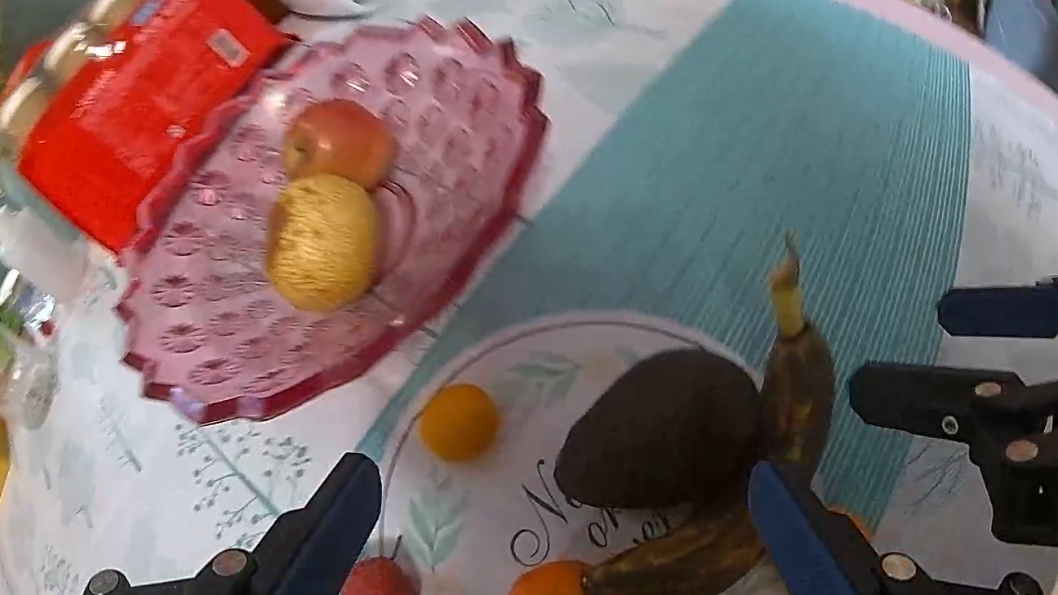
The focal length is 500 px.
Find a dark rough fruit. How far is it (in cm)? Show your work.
Pixel: (677, 425)
Edges: (566, 439), (761, 419)
Apparent span = √((761 - 566)² + (439 - 419)²) = 196 px
Physical span ≈ 7.4 cm
Depth = focal length · physical span / apparent span = 500 · 7.4 / 196 = 18.9 cm
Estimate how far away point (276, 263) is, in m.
0.222
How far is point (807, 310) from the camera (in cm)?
23.0
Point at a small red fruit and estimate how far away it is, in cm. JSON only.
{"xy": [378, 591], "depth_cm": 17.2}
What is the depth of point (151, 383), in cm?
18.2
